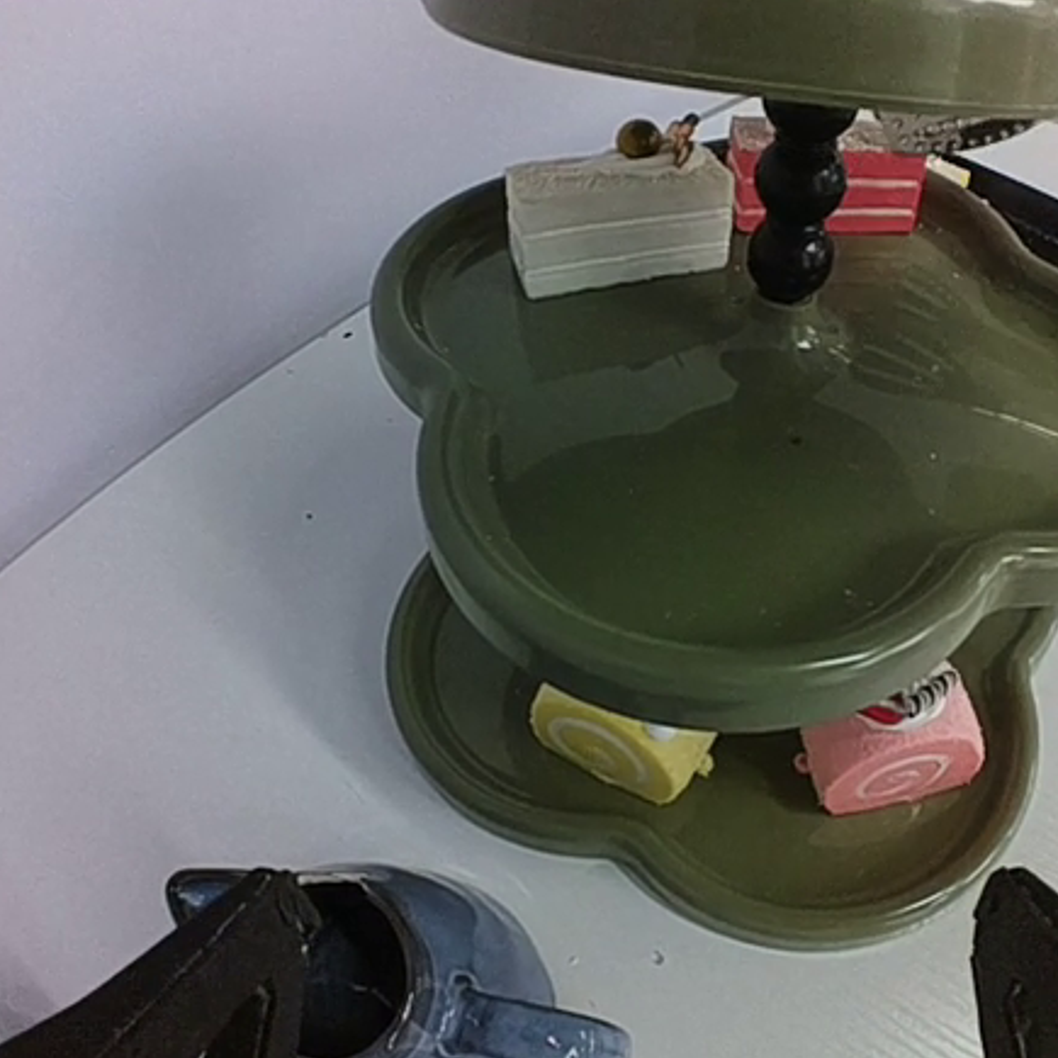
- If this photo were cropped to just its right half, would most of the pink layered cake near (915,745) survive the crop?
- Yes
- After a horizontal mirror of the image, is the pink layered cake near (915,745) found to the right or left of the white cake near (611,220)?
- Left
